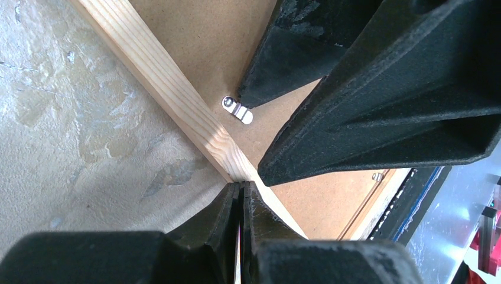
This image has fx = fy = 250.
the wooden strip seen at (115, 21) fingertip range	100 millimetres
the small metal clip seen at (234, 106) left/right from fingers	left: 4 millimetres
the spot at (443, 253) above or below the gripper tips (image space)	below
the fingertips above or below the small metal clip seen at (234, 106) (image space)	below
